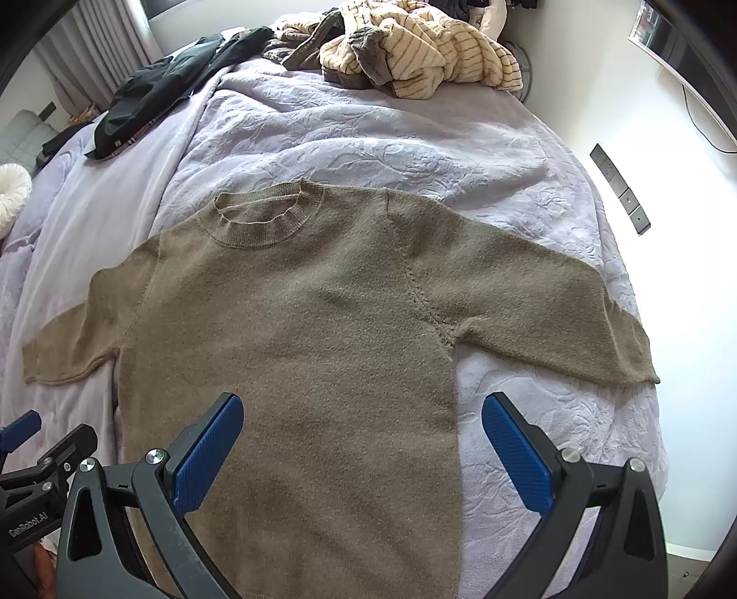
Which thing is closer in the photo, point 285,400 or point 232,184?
point 285,400

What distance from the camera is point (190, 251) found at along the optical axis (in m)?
0.318

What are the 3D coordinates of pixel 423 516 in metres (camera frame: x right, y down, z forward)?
(0.055, 0.186, 0.208)

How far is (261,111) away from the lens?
0.415 m

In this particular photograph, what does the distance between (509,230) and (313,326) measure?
9.80 inches

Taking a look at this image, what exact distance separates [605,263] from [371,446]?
14.33 inches

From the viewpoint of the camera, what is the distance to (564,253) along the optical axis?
26.7 cm

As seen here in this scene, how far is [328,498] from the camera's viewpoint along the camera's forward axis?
0.736ft

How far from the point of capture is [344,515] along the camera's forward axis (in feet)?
0.711

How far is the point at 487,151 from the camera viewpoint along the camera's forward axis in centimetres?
33.6

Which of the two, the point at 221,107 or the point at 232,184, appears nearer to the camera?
the point at 232,184

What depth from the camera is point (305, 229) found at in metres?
0.318

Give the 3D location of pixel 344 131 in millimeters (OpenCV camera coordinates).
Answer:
(-28, -277, 367)

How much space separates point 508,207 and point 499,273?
0.312ft

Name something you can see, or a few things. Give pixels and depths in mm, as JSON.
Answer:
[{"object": "sweater", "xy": [295, 332], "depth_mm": 288}, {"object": "bed", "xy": [368, 138], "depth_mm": 357}]

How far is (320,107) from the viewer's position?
1.221 ft

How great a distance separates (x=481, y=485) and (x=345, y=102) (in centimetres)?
58.3

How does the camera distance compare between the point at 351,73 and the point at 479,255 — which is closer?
the point at 479,255
